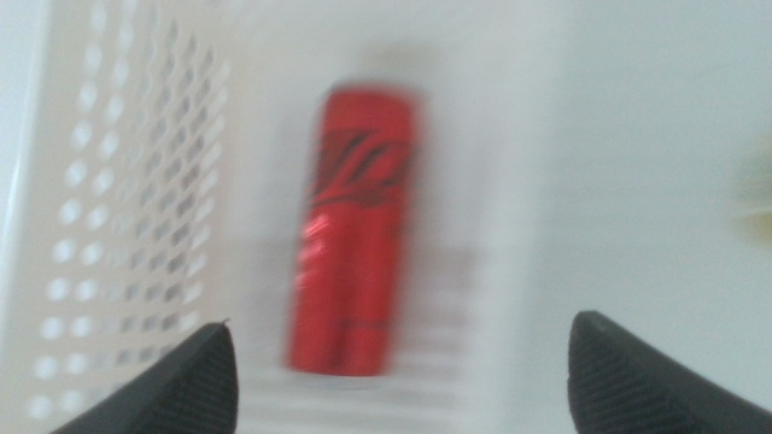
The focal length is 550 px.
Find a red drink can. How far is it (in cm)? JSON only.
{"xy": [351, 229], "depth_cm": 25.4}
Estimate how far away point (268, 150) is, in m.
0.322
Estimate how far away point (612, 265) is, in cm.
29.5
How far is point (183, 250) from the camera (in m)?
0.284
